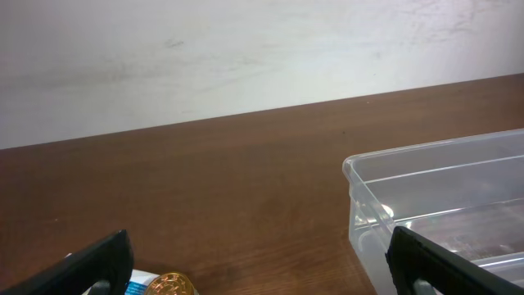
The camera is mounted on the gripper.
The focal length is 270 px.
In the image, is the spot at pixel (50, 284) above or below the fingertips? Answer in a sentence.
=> The spot at pixel (50, 284) appears below the fingertips in the image.
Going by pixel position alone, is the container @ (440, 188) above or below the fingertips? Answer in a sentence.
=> In the picture, the container @ (440, 188) is above the fingertips.
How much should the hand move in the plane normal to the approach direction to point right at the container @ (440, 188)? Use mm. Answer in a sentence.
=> In the gripper's own frame, pointing the fingers straight at the container @ (440, 188) calls for a shift of 201 mm right and 99 mm down.
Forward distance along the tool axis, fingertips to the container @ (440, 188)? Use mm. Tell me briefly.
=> About 178 mm along the axis.
